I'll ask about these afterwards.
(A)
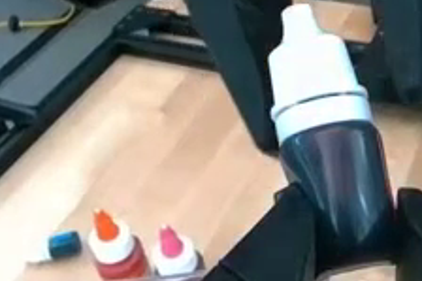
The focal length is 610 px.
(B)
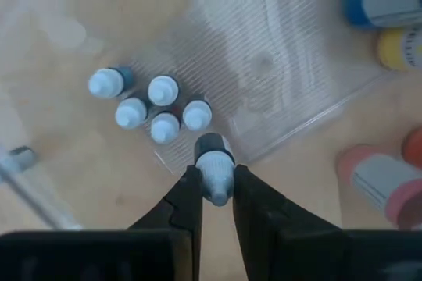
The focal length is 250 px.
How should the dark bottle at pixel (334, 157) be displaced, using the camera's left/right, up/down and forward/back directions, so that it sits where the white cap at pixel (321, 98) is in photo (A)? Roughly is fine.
Left by 0 cm; up by 1 cm; forward by 0 cm.

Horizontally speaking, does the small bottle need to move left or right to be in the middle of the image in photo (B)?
Right.

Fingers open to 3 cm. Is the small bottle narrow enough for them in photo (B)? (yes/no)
Yes.

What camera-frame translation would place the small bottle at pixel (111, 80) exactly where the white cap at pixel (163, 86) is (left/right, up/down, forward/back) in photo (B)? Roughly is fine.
Right by 3 cm; down by 0 cm; back by 0 cm.

